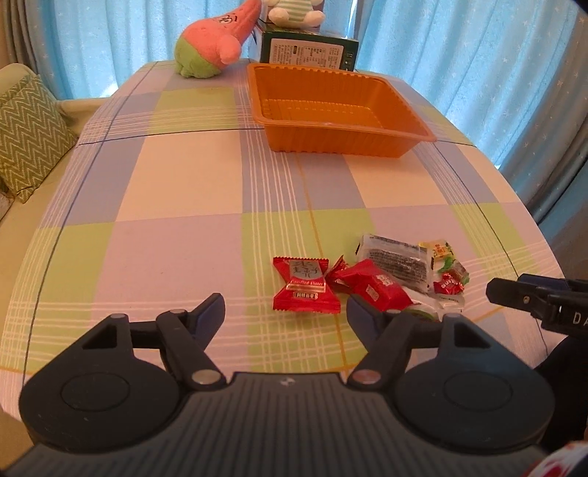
Does the red wrapper at (371,284) lie farther from the camera than the spot at (508,205)? No
Camera-to-spot at (119,110) range? (in m) Answer in a sentence. From where the picture was taken, the spot at (119,110) is about 0.405 meters away.
camera to the spot at (65,199) distance pls
(in m) Answer in a sentence. The z-distance from the camera to the spot at (65,199) is 0.267 meters.
What is the distance between the camera and the spot at (271,154)? (in m) Answer in a sentence. From the lens, the spot at (271,154) is about 0.365 meters away.
From this vantage point, how far off is the spot at (284,44)? (in m) Answer in a sentence. The picture puts the spot at (284,44) at a depth of 0.445 meters.
The spot at (145,283) or the spot at (193,94), farther from camera? Answer in a sentence. Seen from the camera, of the spot at (145,283) and the spot at (193,94) the further one is the spot at (193,94).
need distance the red wrapper at (371,284) to the spot at (119,110)
(in m) Answer in a sentence. The vector from the red wrapper at (371,284) to the spot at (119,110) has a length of 0.507 meters.
